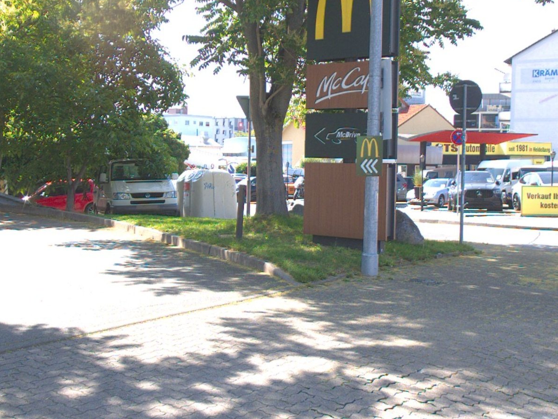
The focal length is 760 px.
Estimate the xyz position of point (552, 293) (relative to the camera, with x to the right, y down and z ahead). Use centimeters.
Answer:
(321, 93, 908)

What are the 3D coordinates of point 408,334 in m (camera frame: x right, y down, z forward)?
(1.13, 1.04, 6.77)

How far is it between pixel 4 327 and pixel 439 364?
3456mm

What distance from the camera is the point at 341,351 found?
6.03 meters

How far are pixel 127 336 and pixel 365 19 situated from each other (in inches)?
270

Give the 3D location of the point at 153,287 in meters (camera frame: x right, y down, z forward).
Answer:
(-1.35, 0.81, 8.19)

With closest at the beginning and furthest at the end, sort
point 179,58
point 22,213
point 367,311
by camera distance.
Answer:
point 367,311
point 22,213
point 179,58

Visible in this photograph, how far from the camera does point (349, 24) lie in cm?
1149

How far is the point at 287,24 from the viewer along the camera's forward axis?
12641mm

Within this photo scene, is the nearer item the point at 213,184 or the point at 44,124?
the point at 44,124

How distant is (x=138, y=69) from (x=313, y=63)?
10933 mm

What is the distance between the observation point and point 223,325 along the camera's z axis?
21.8 feet

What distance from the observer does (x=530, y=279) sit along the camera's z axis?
10.4 metres

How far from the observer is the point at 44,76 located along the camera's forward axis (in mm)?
18077

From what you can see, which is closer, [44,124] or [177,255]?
[177,255]

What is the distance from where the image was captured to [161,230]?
13518 millimetres

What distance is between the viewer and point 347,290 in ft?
28.6

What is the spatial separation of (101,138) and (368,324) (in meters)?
13.0

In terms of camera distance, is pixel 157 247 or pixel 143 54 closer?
pixel 157 247

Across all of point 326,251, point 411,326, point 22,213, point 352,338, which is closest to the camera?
point 352,338

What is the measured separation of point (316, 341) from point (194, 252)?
5582 mm

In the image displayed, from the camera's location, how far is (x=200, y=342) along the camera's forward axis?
6065 millimetres

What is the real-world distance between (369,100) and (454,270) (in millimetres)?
2671
